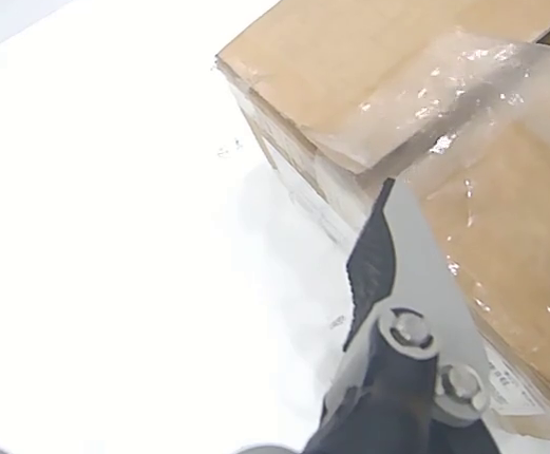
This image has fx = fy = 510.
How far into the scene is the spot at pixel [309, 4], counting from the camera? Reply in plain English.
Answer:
Estimated at 28.4 centimetres.
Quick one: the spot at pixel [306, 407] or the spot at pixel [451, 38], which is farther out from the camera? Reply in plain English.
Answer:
Looks like the spot at pixel [306, 407].
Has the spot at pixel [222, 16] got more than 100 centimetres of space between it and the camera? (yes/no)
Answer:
no
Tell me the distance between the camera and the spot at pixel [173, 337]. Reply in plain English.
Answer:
I'd estimate 40.8 centimetres.
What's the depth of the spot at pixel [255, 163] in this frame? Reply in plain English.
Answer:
About 44.0 centimetres.
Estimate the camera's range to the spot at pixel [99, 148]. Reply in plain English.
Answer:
Roughly 47.1 centimetres.
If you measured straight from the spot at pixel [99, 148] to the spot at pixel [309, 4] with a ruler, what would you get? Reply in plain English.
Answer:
approx 27.0 centimetres
